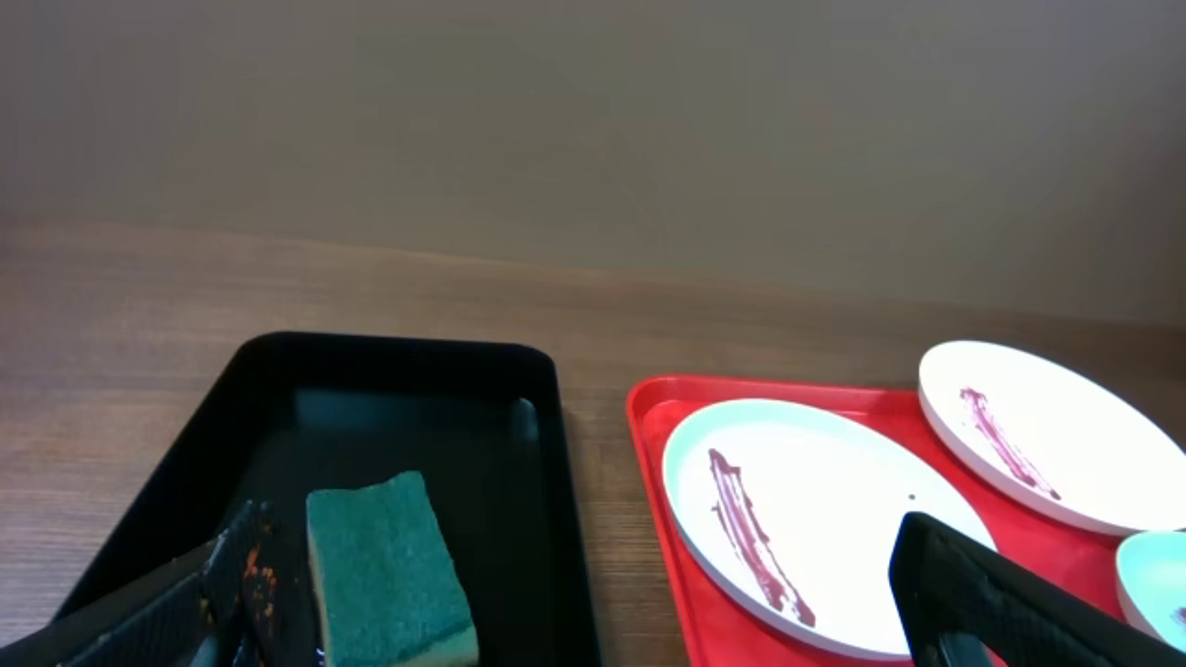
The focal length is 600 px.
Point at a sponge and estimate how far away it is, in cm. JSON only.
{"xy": [397, 621], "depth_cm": 22.4}
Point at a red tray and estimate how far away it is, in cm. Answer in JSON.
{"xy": [1060, 553], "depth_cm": 35.8}
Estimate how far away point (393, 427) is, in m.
0.36
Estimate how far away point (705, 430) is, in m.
0.40
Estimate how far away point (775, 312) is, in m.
0.60
